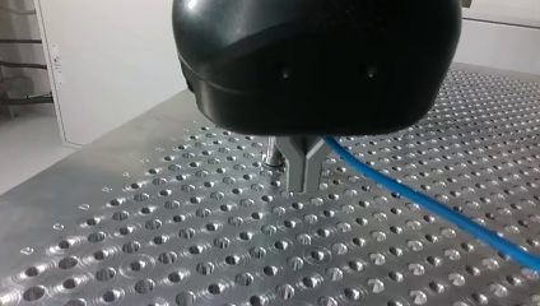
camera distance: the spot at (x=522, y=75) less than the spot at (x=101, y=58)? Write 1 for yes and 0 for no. 1
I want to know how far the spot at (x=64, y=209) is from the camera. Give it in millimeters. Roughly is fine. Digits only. 217
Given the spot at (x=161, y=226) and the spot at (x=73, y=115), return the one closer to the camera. spot at (x=161, y=226)
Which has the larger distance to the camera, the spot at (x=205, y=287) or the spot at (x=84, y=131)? spot at (x=84, y=131)
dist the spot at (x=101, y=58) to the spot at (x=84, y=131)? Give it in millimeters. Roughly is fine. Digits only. 347
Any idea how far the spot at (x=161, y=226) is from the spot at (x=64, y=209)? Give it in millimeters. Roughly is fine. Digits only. 56
